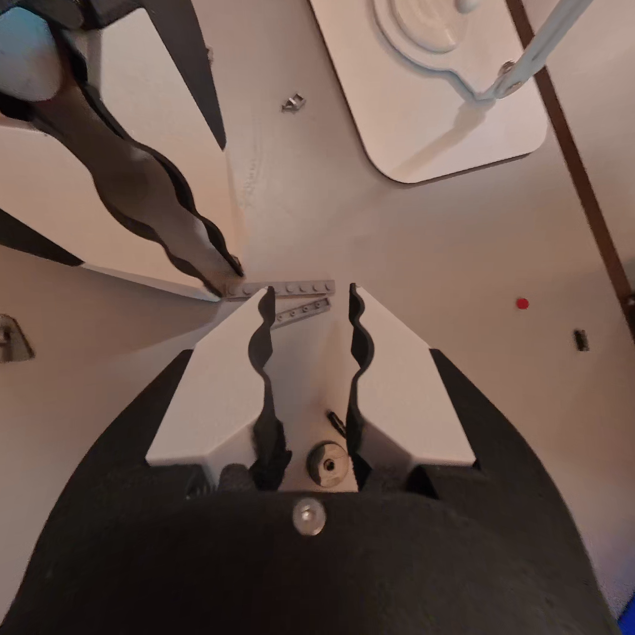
- Checking: how far is the short plate near (303,309) from my camera right now in centimetres?
- Roughly 17.0 cm.
- Checking: how far is the red stud near (522,303) from my camera right now in centimetres?
- Roughly 21.3 cm.
- Checking: how far is the long plate near (303,287) from my camera right now in centimetres?
- Roughly 17.0 cm.
